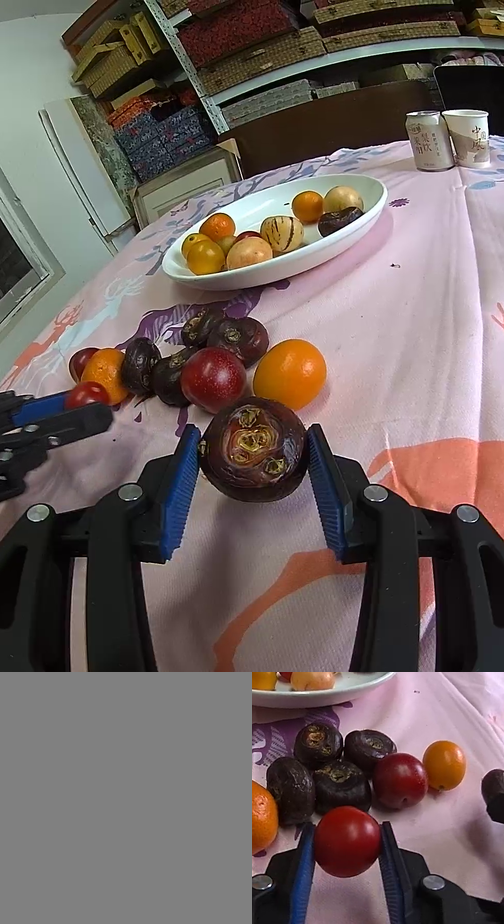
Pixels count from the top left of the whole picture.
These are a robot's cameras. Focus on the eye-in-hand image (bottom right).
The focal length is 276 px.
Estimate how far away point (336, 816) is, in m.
0.115
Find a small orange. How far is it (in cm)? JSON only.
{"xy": [445, 765], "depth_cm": 19.8}
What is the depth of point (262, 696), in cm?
21.3
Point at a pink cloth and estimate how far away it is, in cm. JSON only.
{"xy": [440, 701], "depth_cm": 30.7}
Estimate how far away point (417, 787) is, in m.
0.178
